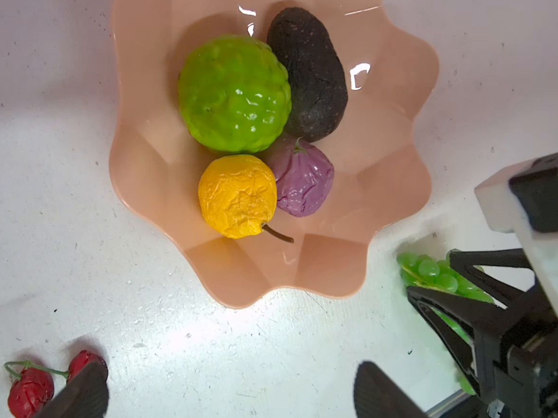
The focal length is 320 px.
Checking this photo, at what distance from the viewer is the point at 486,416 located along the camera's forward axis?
0.433 m

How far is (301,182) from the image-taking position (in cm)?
23.0

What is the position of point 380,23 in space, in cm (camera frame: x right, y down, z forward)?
(7.8, -13.7, 26.6)

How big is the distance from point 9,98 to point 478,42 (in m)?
0.460

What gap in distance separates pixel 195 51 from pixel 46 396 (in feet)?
0.788

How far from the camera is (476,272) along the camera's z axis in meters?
0.301

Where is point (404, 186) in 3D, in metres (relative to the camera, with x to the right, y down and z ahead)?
(0.100, -0.018, 0.283)

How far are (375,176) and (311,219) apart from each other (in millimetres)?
65

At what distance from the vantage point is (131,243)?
0.235m

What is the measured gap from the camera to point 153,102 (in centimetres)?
20.2

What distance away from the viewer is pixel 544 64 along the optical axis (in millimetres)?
450

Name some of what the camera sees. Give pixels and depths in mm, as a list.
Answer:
- bumpy lime-green ball (232, 92): 187 mm
- dark avocado (310, 73): 229 mm
- yellow fruit (237, 194): 197 mm
- peach-pink fruit bowl (151, 67): 195 mm
- purple ball (305, 182): 231 mm

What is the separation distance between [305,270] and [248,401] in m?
0.136

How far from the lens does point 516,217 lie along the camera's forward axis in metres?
0.194

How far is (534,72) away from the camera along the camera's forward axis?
17.43 inches

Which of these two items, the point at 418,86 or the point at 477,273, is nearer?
the point at 418,86

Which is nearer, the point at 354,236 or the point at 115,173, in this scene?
the point at 115,173

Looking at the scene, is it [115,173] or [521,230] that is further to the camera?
[521,230]
